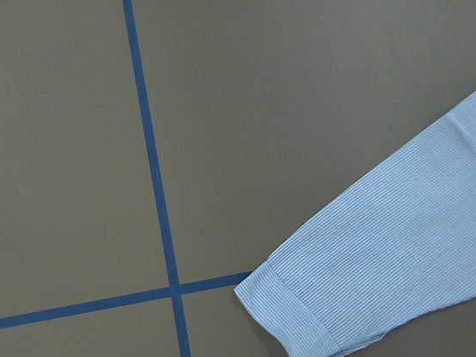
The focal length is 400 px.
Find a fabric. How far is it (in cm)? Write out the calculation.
Location: (386, 255)
Edge pixels: (350, 187), (442, 307)
Apparent size = sqrt((442 - 350)**2 + (307 - 187)**2) = 151 px
Actual size ~ 14.3 cm
Distance from the camera = focal length * actual size / apparent size = 400 * 14.3 / 151 = 37.9 cm
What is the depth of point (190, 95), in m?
0.436
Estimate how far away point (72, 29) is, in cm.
45.5
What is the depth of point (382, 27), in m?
0.444
